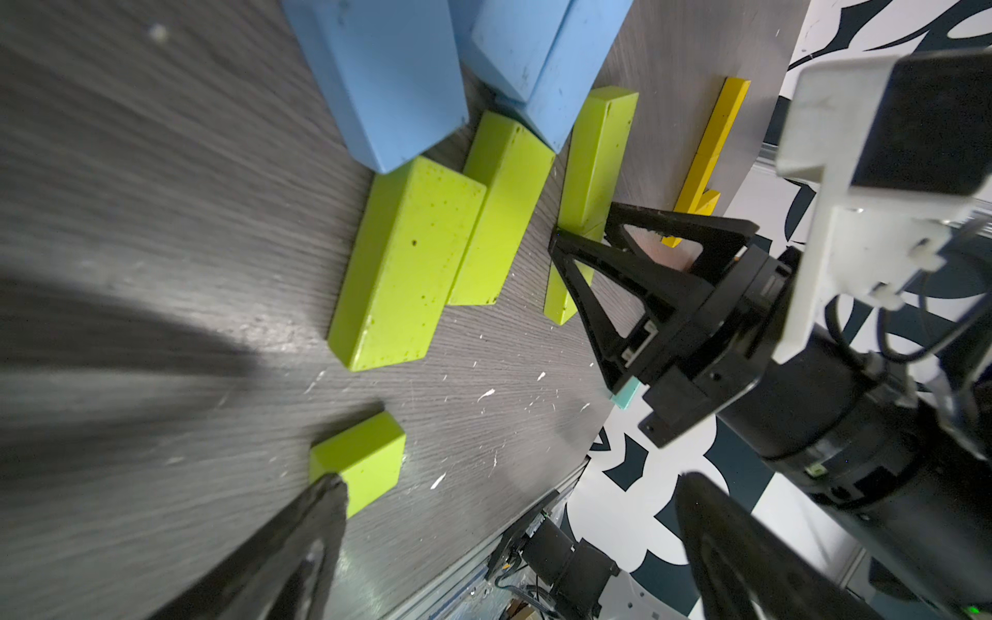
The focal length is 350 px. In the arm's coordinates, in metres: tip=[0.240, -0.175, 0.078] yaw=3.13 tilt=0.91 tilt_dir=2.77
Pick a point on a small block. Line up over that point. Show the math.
Small block: pixel (363, 453)
Where the gripper would land: (369, 365)
Error right in the picture ≈ -0.017 m
Error up in the picture ≈ -0.020 m
Picture right, in the arm's axes = (cos(yaw), sin(yaw)) = (cos(3.13), sin(3.13)) = (-1.000, 0.012)
Picture up, in the arm's axes = (-sin(yaw), cos(yaw)) = (-0.012, -1.000)
Move = error right * picture right + error up * picture up = -0.017 * (-1.000, 0.012) + (-0.020) * (-0.012, -1.000) = (0.017, 0.020) m
New position = tip + move = (0.240, -0.175) + (0.017, 0.020) = (0.257, -0.155) m
Length of the move = sqrt(0.017^2 + 0.020^2) = 0.026 m
Lined up to begin with (within 0.02 m)? 0.026 >= 0.02, so no
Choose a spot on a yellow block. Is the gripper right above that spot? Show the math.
Yellow block: pixel (601, 132)
Where the gripper would land: (369, 365)
Error right in the picture ≈ 0.118 m
Error up in the picture ≈ 0.049 m
Picture right, in the arm's axes = (cos(yaw), sin(yaw)) = (cos(3.13), sin(3.13)) = (-1.000, 0.012)
Picture up, in the arm's axes = (-sin(yaw), cos(yaw)) = (-0.012, -1.000)
Move = error right * picture right + error up * picture up = 0.118 * (-1.000, 0.012) + 0.049 * (-0.012, -1.000) = (-0.119, -0.048) m
New position = tip + move = (0.240, -0.175) + (-0.119, -0.048) = (0.121, -0.223) m
Length of the move = sqrt((-0.119)^2 + (-0.048)^2) = 0.128 m
Lined up (within 0.02 m)? 0.128 >= 0.02, so no
